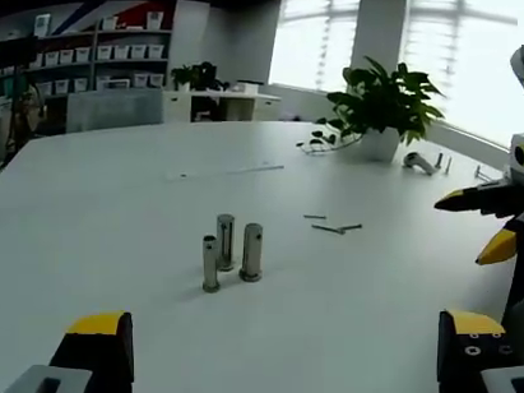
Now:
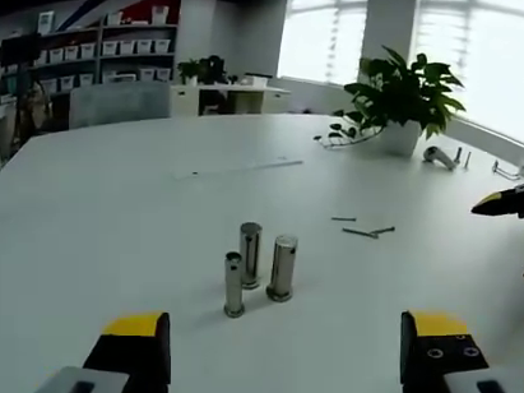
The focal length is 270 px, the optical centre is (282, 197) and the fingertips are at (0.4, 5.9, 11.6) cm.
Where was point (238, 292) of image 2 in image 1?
[213, 271]
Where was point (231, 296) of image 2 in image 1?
[207, 274]
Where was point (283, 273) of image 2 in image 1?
[252, 257]
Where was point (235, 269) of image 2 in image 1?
[210, 249]
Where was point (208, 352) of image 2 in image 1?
[186, 320]
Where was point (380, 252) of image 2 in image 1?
[347, 245]
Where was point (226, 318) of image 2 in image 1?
[203, 293]
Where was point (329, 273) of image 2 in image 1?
[296, 261]
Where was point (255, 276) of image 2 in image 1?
[230, 260]
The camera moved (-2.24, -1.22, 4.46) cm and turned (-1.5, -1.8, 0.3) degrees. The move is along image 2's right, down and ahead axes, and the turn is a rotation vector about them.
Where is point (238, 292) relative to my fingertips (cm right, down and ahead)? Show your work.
Match in image 1: (213, 271)
Lens distortion: small
Without the rotation = (213, 271) rotated by (1.5, 1.8, -0.3) degrees = (223, 263)
Disparity in y = 263 - 292 = -29 px
Pixels from centre = 263 - 197 = 66 px
Depth = (focal length · move down - pixels from centre · move ahead) / disparity = (270 · (-1.22) - 66 · 4.46) / (-29) = (-329.4 - 294.36) / (-29) = -623.76 / (-29) = 21.5 cm
Right of the camera ≈ -3.7 cm
Down from the camera ≈ 8.1 cm
From the fingertips = (right, down, depth) - fingertips = (-3.7, 8.1, 21.5) - (0.4, 5.9, 11.6) = (-4.1, 2.2, 9.9) cm
Is that point where the fingertips would close? no
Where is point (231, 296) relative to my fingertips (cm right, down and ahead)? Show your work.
Match in image 1: (207, 274)
Lens distortion: small
Without the rotation = (207, 274) rotated by (1.5, 1.8, -0.3) degrees = (217, 266)
Disparity in y = 266 - 296 = -30 px
Pixels from centre = 266 - 197 = 69 px
Depth = (focal length · move down - pixels from centre · move ahead) / disparity = (270 · (-1.22) - 69 · 4.46) / (-30) = (-329.4 - 307.74) / (-30) = -637.14 / (-30) = 21.2 cm
Right of the camera ≈ -4.2 cm
Down from the camera ≈ 8.3 cm
From the fingertips = (right, down, depth) - fingertips = (-4.2, 8.3, 21.2) - (0.4, 5.9, 11.6) = (-4.6, 2.4, 9.6) cm
Is that point where the fingertips would close? no
